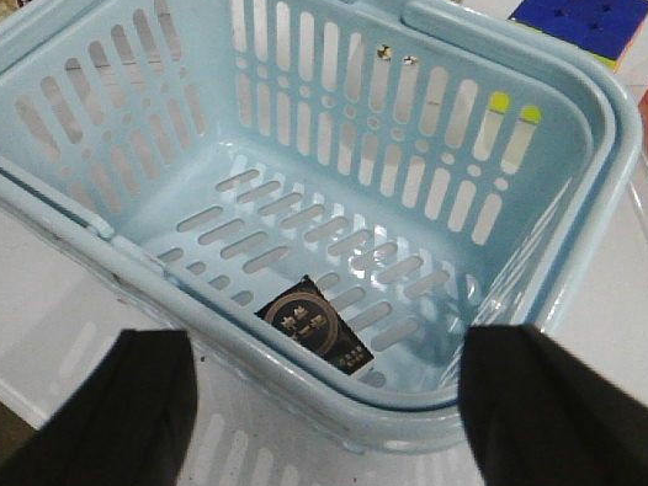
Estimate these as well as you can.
- Estimate the camera's range to the basket @ (292, 149).
- 0.485 m
- Say whether the point at (631, 198) is located less than 0.3 m from the camera that shot this. Write 1 for yes and 0 for no.
- 0
- how much further back is the point at (283, 354) compared to the point at (524, 480)
- 0.141 m
- Is the point at (33, 444) nearer the camera than the tissue @ (314, 324), or is it the reverse?
- the point at (33, 444)
- I want to know how far the point at (447, 484) is from the camera.
- 0.380 m
- How far apart, point to point, are the tissue @ (314, 324) and the basket @ (292, 149)?
- 0.158 m
- Does the point at (33, 361) fall at a range of less than 0.2 m from the camera? Write 1 for yes and 0 for no.
- 0
